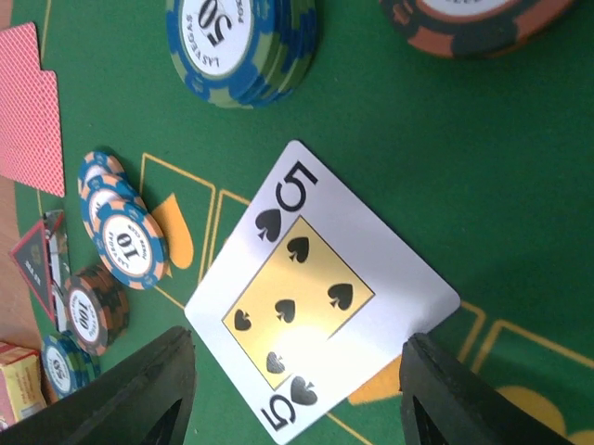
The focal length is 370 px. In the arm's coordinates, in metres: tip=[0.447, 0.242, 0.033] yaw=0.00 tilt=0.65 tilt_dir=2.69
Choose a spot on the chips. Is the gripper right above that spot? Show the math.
Chips: pixel (242, 47)
Where the gripper would land: (332, 327)
Gap right in the picture ≈ -0.015 m
Gap up in the picture ≈ 0.076 m
Picture right, in the arm's axes = (cos(yaw), sin(yaw)) = (cos(0.00), sin(0.00)) = (1.000, 0.000)
Picture up, in the arm's axes = (-sin(yaw), cos(yaw)) = (0.000, 1.000)
Move = gap right × picture right + gap up × picture up = -0.015 × (1.000, 0.000) + 0.076 × (0.000, 1.000) = (-0.015, 0.076) m
Target = tip + move = (0.447, 0.242) + (-0.015, 0.076) = (0.432, 0.318) m
Length of the move = √((-0.015)² + 0.076²) = 0.077 m
Lined up (within 0.02 m)? 0.077 ≥ 0.02, so no
